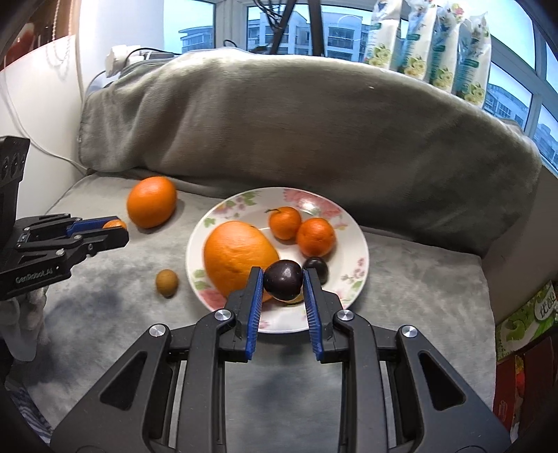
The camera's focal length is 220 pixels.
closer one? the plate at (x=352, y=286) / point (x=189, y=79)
plate at (x=352, y=286)

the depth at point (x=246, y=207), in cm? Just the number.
25.5

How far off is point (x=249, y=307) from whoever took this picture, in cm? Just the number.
8.3

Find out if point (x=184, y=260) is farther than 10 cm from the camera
yes

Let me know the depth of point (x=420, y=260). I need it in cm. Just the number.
22.2

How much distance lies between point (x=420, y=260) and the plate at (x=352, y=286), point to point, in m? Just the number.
0.120

